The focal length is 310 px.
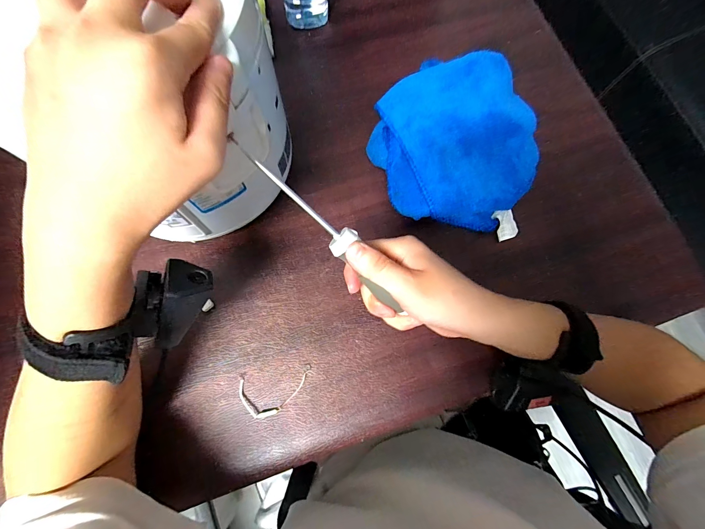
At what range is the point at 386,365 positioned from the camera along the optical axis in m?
0.327

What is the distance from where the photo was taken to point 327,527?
284mm

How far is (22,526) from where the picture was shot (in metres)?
0.194

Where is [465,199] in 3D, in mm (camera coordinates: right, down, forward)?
(125, -72, 342)

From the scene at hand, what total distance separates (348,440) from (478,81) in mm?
407

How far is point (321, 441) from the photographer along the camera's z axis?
1.009 feet

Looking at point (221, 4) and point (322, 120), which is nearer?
point (221, 4)

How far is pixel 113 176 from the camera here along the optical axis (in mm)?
138

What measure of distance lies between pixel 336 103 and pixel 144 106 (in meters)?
0.329

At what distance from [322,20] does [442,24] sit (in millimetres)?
171

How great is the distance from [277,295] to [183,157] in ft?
0.693

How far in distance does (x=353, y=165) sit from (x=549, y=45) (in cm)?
32.7

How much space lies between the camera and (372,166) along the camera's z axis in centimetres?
38.8

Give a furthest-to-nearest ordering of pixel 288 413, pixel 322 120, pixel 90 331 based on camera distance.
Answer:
pixel 322 120 > pixel 288 413 > pixel 90 331

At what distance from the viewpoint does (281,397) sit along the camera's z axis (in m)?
0.315

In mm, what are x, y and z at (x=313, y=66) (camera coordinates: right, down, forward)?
(-55, -276, 434)

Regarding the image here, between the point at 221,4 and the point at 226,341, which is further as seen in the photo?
the point at 226,341

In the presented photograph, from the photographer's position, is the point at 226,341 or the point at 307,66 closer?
the point at 226,341

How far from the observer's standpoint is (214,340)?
12.89 inches

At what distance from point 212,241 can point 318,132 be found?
196mm

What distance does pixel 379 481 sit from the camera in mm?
337

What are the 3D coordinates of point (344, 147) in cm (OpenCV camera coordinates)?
(-1.0, -15.1, 40.2)

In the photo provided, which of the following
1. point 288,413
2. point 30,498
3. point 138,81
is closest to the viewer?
point 138,81
